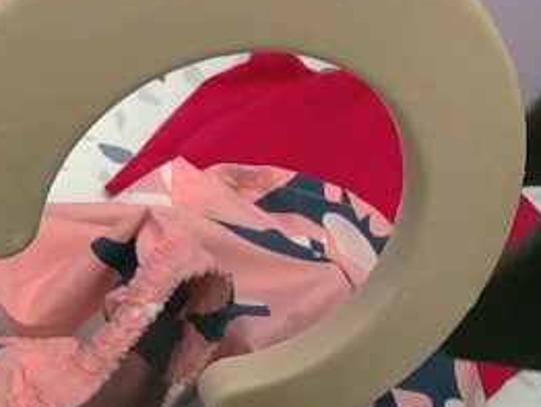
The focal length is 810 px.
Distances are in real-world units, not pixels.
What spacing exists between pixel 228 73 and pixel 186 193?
0.495 ft

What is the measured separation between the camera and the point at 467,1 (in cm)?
9.1

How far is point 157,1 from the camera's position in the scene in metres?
0.084

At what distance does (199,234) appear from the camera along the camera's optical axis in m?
0.323

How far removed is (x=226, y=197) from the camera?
402 mm

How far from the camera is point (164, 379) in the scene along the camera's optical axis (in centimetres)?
29.2

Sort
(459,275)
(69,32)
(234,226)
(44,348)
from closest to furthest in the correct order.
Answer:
(69,32), (459,275), (44,348), (234,226)

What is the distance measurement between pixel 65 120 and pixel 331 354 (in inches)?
1.94

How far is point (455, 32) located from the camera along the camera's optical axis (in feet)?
0.304

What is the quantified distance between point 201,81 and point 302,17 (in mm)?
456

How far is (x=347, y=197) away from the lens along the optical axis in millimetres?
438

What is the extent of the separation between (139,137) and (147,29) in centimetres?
41.6

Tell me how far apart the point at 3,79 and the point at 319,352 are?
56 mm

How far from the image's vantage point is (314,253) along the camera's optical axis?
40.1 centimetres

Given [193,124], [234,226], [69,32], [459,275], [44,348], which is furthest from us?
[193,124]

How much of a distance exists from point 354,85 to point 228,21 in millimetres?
474

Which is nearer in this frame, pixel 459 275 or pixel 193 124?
pixel 459 275

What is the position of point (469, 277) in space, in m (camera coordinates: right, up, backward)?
(0.028, -0.010, -0.110)

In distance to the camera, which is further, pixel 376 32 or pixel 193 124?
pixel 193 124

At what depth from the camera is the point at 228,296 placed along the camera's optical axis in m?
0.287

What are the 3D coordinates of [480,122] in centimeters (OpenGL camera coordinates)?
(2.6, 1.0, -9.9)

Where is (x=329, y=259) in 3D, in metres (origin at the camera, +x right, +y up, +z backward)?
(0.031, -0.029, -0.414)

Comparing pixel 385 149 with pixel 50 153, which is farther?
pixel 385 149
